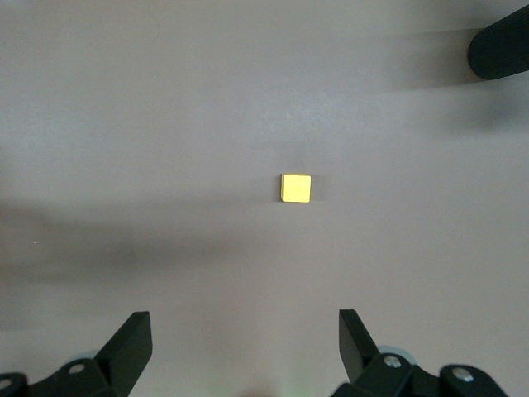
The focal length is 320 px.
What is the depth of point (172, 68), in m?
0.598
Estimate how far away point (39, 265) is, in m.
0.659
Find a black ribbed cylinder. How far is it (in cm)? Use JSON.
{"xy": [498, 50], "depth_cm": 52.7}
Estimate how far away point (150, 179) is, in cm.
63.3
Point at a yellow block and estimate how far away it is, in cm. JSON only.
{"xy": [294, 184], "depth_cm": 58.9}
